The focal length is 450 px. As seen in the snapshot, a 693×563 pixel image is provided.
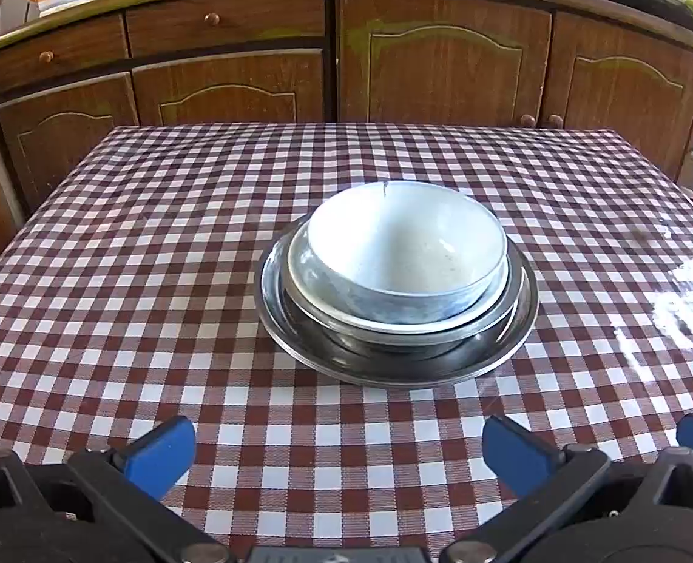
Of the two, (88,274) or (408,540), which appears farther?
(88,274)

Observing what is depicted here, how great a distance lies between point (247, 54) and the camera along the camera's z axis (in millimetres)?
686

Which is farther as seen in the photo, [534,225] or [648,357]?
[534,225]

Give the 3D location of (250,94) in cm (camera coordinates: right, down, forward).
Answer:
(-16.4, -32.8, 73.1)

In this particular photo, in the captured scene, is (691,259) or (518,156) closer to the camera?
(691,259)

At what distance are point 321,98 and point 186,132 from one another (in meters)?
0.242

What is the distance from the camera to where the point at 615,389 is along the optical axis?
0.925 ft

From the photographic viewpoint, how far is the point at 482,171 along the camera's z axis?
0.535m

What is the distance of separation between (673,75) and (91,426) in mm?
1068

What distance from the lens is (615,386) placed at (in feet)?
0.933

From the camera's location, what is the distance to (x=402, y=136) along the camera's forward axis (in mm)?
612

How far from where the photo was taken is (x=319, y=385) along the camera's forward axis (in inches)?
11.57

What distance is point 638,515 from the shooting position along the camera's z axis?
0.192ft

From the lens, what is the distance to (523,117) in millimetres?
756

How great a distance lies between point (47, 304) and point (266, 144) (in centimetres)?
36.1

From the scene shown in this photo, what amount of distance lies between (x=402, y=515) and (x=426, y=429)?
6.0 centimetres

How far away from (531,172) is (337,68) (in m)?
0.374

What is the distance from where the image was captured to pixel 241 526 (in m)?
0.217

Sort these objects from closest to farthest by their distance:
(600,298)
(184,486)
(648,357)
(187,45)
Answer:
(184,486) → (648,357) → (600,298) → (187,45)

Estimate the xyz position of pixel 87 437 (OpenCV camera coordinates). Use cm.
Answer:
(-17.2, 10.0, 25.1)

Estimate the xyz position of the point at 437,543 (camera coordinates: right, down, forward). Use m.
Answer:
(0.049, 0.139, 0.209)

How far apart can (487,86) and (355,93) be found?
9.15 inches

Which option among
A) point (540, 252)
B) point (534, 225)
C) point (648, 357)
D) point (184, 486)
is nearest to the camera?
point (184, 486)
